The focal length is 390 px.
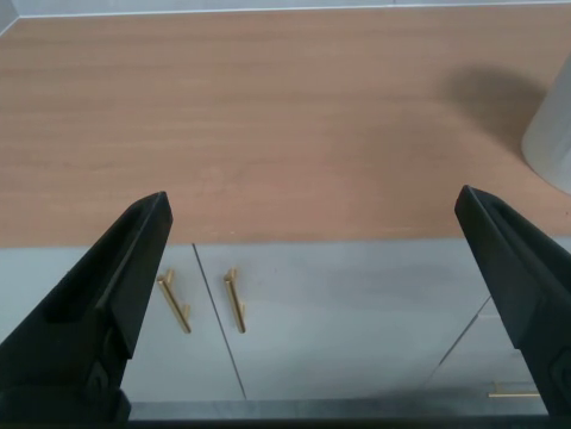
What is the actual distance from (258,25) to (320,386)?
85.1 cm

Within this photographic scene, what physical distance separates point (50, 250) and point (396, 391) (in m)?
0.949

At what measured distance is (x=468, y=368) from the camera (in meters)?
0.854

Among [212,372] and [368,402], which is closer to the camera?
[212,372]

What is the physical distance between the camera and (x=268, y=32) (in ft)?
2.426

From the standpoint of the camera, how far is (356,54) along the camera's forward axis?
68.2 cm

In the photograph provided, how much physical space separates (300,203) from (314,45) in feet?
1.301

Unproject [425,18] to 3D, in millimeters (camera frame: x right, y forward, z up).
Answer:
(289, 796, 405)

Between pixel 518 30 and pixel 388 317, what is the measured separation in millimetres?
619

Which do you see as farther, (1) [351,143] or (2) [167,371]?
(2) [167,371]

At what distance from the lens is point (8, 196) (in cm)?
44.8

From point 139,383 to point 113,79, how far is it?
0.713 metres

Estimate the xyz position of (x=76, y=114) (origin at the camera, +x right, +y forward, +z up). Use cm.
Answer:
(-30.0, 55.5, 14.3)

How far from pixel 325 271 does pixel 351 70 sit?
0.354 meters

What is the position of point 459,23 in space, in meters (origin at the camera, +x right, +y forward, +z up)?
(0.355, 0.783, 0.389)

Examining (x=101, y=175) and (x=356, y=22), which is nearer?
(x=101, y=175)

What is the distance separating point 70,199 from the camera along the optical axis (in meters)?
0.444

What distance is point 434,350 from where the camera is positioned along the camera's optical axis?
75.4 centimetres

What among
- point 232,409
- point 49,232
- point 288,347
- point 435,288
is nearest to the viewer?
point 49,232

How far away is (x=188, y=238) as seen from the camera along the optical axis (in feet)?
1.337

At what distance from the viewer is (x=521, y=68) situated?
65.0 centimetres

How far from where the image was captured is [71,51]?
688 mm

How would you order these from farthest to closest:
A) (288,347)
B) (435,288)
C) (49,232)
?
(288,347), (435,288), (49,232)
